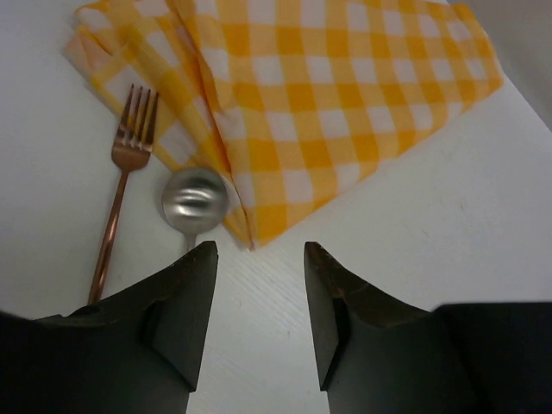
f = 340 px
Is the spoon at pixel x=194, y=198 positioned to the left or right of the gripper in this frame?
Left
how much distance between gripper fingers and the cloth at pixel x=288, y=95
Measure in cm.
17.8 cm
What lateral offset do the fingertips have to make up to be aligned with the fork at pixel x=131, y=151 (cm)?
10.1 cm left
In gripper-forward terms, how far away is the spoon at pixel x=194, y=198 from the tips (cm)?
7.7 cm
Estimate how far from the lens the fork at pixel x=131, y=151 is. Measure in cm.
24.4 cm
